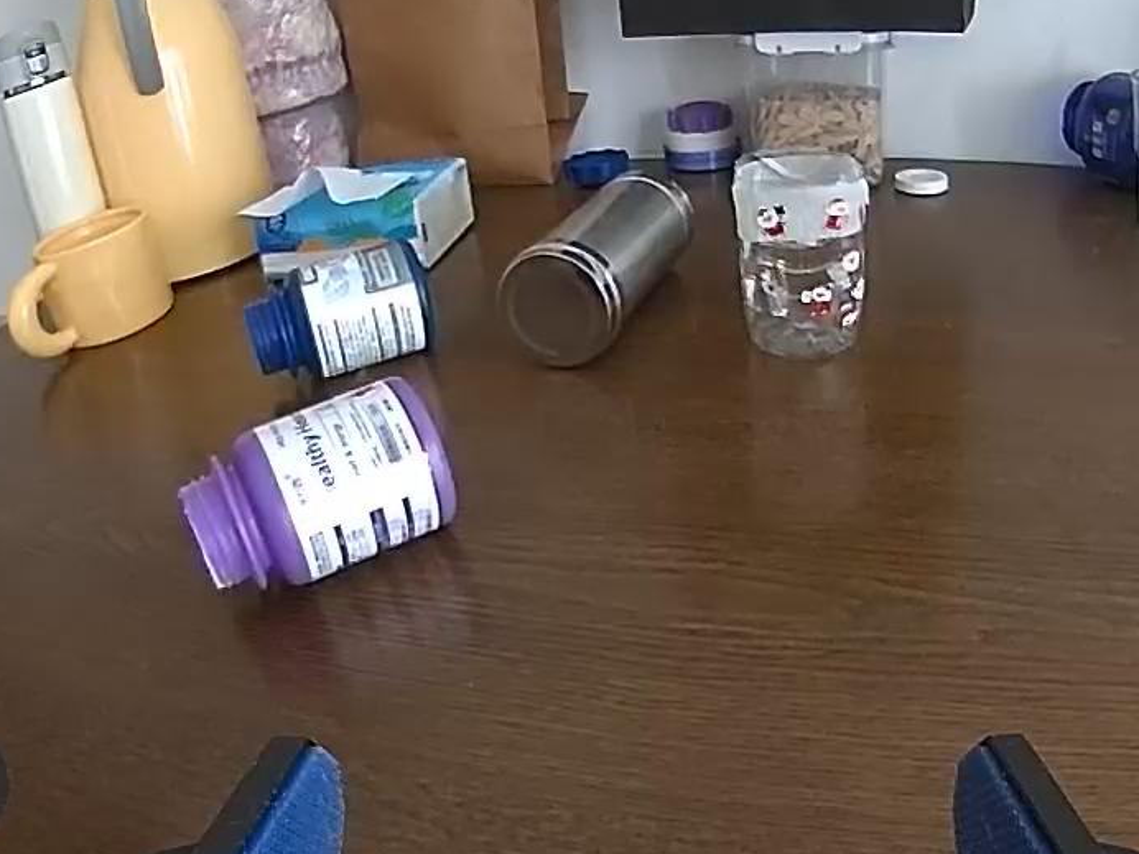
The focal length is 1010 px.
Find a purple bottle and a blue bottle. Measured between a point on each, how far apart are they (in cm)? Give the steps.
Purple bottle: at (349, 476), depth ≈ 35.5 cm
Blue bottle: at (339, 313), depth ≈ 50.3 cm
Gap across the image ≈ 9.9 cm
Depth gap = 50.3 − 35.5 = 14.8 cm
Total distance = √(gap across the image² + depth gap²) = √(9.9² + 14.8²) = 17.8 cm
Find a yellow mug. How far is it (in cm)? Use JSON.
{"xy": [102, 282], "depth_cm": 62.0}
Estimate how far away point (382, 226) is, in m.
0.643
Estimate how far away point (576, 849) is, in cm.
26.8
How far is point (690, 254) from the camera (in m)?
0.637
